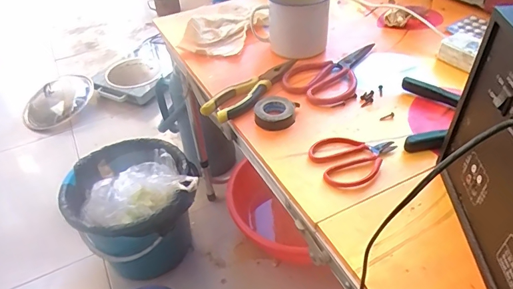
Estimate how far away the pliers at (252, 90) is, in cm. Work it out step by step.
Edges: (201, 114), (297, 61)
True size parallel to the image plane ≈ 16.2 cm
Size in pixels = √((297 − 201)² + (114 − 61)²) = 110 px
Focal length ≈ 390 px
Depth = focal length × true size / size in pixels = 390 × 16.2 / 110 = 57.4 cm
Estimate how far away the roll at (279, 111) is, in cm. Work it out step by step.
Edges: (254, 113), (296, 113)
True size parallel to the image plane ≈ 5.8 cm
Size in pixels = 296 − 254 = 42 px
Depth = focal length × true size / size in pixels = 390 × 5.8 / 42 = 53.9 cm
